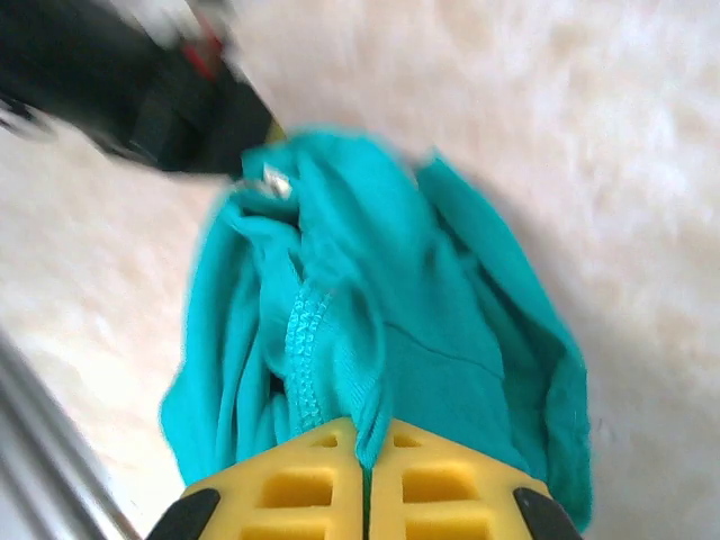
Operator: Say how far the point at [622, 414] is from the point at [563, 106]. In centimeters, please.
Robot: The distance separating the point at [622, 414] and the point at [563, 106] is roughly 24.0 cm.
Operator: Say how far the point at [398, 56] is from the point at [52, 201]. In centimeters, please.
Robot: The distance separating the point at [398, 56] and the point at [52, 201] is roughly 34.1 cm.
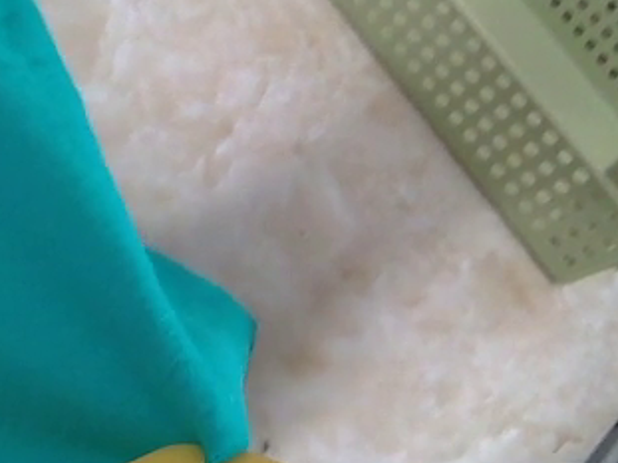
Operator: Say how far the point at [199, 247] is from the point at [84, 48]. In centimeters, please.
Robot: The distance separating the point at [199, 247] and the point at [84, 48] is roughly 13.4 cm.
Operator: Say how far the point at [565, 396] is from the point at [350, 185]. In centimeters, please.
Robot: The distance separating the point at [565, 396] and the point at [350, 185] is roughly 19.0 cm.
